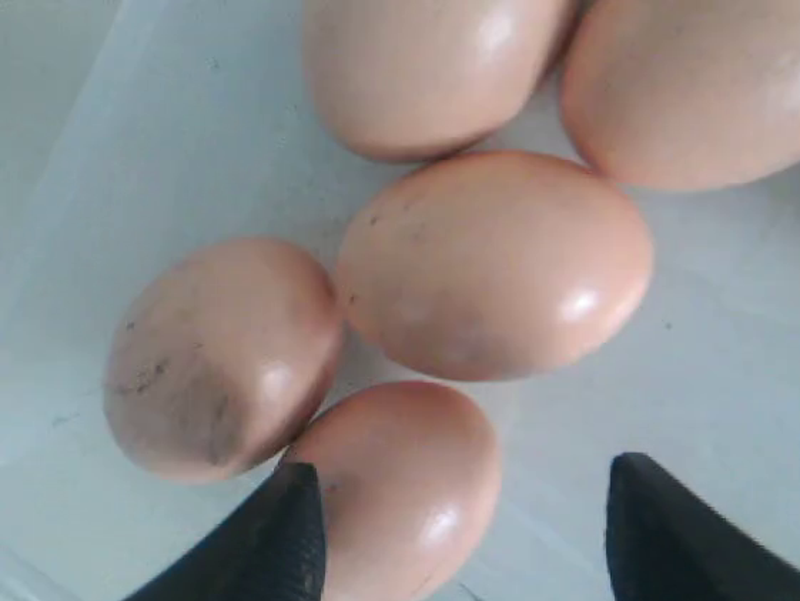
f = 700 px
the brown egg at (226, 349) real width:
5.3 centimeters
